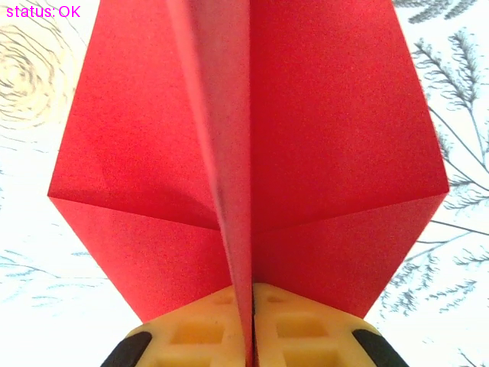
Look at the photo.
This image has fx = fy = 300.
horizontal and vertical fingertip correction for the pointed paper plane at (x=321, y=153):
0.8 inches to the right, 1.7 inches up.
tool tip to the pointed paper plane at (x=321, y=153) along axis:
0.4 inches.
